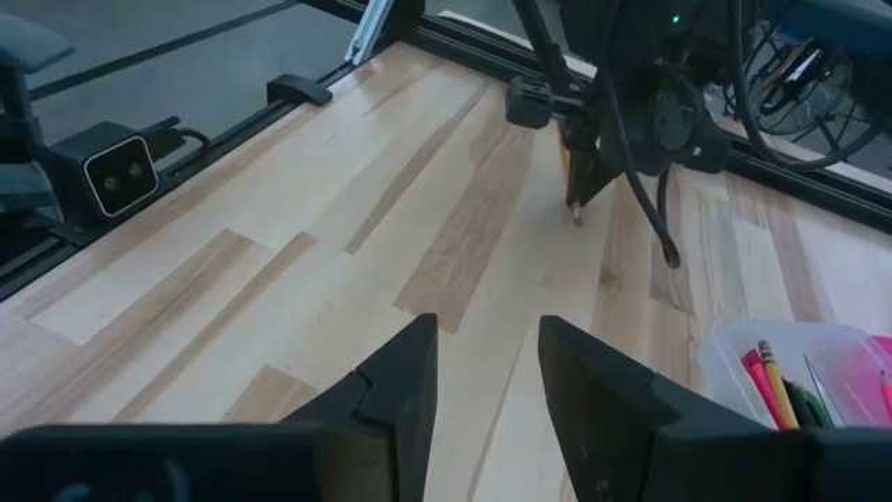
Operator: In the camera on the hand, the pencil located at (772,370) is how much up or down from the gripper center line, in centimeters? Count down as positive.
Robot: 13.3
Operator: Along the tool's pointing axis, how far past the tip is the pencil located at (772,370), in centimeters?
Robot: 17.3
Operator: From the wrist camera, does the pencil located at (772,370) show up left or right of the gripper?
Robot: right
